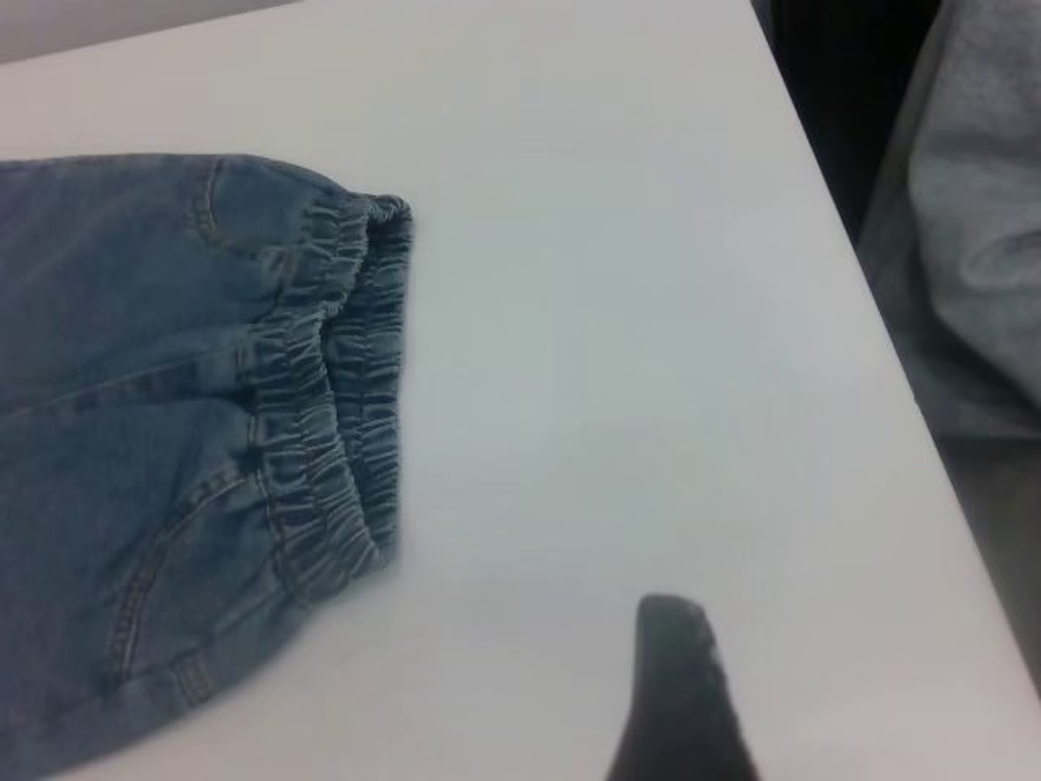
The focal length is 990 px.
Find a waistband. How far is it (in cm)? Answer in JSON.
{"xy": [334, 407], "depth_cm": 47.3}
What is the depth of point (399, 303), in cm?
51.2
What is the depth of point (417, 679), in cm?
42.5
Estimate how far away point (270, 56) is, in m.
0.64
